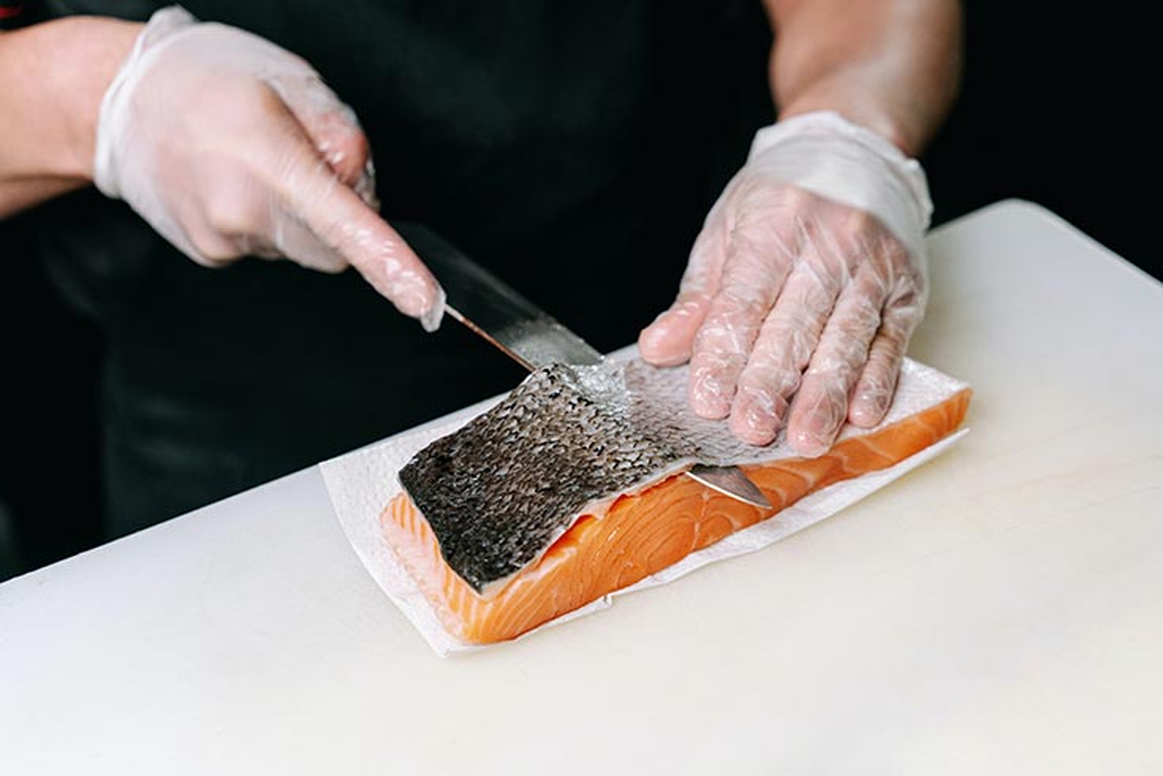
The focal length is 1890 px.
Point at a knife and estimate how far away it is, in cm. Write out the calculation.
Location: (534, 336)
Opposite edges: (397, 228), (771, 507)
Size in pixels = √((771 − 397)² + (507 − 228)²) = 467 px
True size ≈ 18.5 cm
Distance from the camera = focal length × true size ÷ size in pixels = 1890 × 18.5 ÷ 467 = 74.9 cm
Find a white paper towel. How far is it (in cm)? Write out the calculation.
Location: (386, 456)
Opposite edges: (344, 528), (961, 433)
Size in pixels = √((961 − 344)² + (528 − 433)²) = 624 px
True size ≈ 23.8 cm
Distance from the camera = focal length × true size ÷ size in pixels = 1890 × 23.8 ÷ 624 = 72.1 cm
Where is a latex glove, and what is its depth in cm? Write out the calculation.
Location: (249, 159)
Opposite edges: (122, 67), (442, 298)
Size in pixels = √((442 − 122)² + (298 − 67)²) = 395 px
True size ≈ 16.0 cm
Distance from the camera = focal length × true size ÷ size in pixels = 1890 × 16.0 ÷ 395 = 76.6 cm
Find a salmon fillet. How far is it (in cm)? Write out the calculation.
Location: (636, 531)
Opposite edges: (428, 597), (959, 422)
Size in pixels = √((959 − 428)² + (597 − 422)²) = 559 px
True size ≈ 20.3 cm
Distance from the camera = focal length × true size ÷ size in pixels = 1890 × 20.3 ÷ 559 = 68.6 cm
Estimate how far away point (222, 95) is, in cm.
75.8
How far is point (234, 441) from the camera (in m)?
0.92
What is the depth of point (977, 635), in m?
0.68
